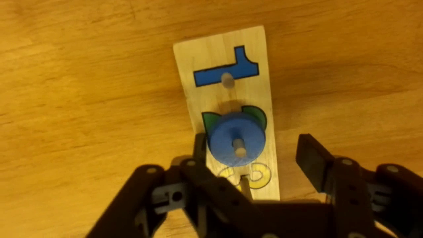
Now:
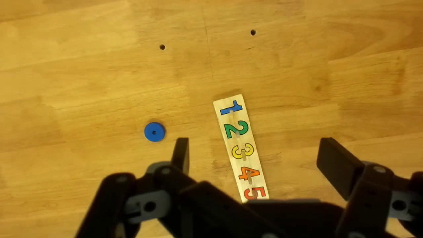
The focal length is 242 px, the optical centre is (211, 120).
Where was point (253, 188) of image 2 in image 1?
out of view
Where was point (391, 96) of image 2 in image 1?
out of view
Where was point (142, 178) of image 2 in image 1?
on the gripper
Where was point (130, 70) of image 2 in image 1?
out of view
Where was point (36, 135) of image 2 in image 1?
out of view
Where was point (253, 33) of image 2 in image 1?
out of view
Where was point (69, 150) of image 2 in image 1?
out of view
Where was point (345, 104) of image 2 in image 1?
out of view
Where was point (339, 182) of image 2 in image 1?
on the gripper
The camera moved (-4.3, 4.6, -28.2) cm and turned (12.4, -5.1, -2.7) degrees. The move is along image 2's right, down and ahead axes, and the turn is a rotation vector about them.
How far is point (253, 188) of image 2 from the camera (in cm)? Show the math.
Match in image 1: out of view, so can't triangulate
Estimated depth ≈ 46.3 cm
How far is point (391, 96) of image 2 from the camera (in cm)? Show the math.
Match in image 1: out of view, so can't triangulate
Estimated depth ≈ 41.7 cm
